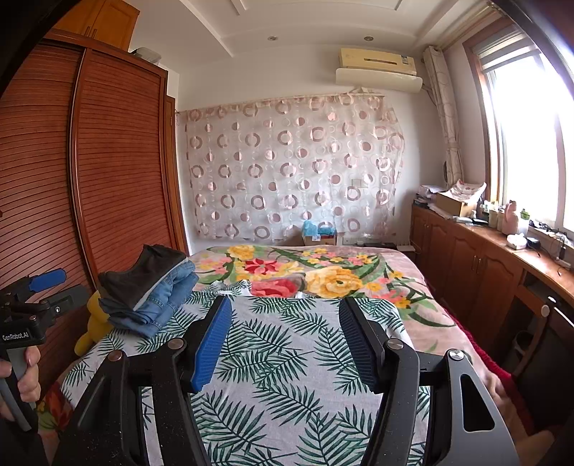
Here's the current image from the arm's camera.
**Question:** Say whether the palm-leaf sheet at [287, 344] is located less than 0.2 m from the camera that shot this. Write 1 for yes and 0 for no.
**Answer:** 0

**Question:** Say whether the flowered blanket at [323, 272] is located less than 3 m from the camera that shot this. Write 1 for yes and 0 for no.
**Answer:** 1

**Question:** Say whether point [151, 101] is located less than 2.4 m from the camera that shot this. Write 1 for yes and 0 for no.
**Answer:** 1

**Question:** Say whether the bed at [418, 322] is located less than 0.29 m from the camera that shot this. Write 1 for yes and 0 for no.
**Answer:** 0

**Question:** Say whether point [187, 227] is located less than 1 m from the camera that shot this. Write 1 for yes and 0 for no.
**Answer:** 0

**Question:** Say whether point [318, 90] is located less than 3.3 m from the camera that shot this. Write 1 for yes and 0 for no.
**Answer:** 1

